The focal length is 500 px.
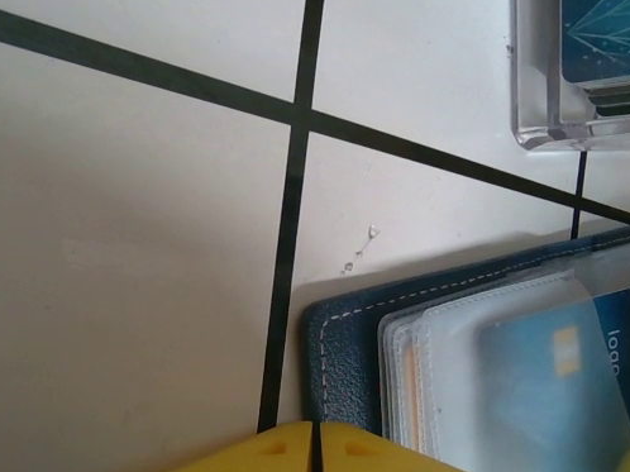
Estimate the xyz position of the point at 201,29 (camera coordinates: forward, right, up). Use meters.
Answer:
(0.079, -0.018, 0.032)

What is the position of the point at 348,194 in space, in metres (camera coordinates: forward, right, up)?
(0.097, 0.006, 0.008)

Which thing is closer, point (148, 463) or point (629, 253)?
point (148, 463)

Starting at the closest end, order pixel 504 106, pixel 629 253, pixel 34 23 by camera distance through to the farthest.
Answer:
pixel 34 23
pixel 504 106
pixel 629 253

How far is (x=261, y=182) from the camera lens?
8.6cm

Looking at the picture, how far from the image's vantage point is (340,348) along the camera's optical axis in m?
0.091

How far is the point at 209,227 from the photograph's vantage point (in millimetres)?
81

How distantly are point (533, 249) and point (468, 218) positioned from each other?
20 mm

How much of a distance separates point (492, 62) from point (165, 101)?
0.271 ft

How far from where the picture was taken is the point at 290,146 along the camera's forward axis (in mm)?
89

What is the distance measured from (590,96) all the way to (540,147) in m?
0.017

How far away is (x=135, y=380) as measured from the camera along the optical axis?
0.074 meters

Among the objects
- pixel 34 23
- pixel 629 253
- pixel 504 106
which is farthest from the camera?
pixel 629 253

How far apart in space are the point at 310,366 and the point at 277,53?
5.5 centimetres

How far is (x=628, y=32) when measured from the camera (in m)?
0.116

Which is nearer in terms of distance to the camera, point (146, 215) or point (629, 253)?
point (146, 215)

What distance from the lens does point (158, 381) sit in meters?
0.077

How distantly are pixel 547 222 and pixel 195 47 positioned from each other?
106 mm

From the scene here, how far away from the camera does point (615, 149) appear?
0.158 m

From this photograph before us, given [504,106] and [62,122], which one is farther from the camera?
[504,106]

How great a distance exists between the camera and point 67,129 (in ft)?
0.224

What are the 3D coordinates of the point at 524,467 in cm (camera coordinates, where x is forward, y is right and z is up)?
(10.8, 4.7, -5.1)

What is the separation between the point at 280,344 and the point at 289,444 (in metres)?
0.018
